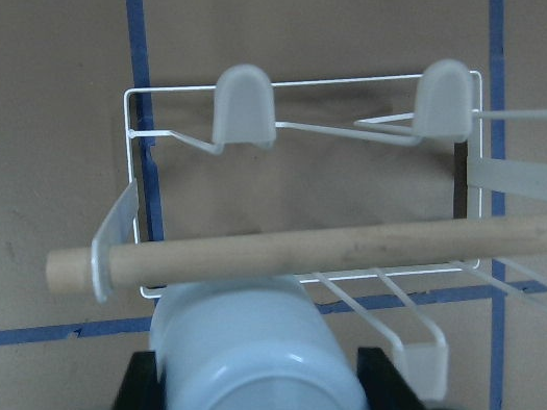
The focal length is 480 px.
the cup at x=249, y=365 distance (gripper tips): 1 in
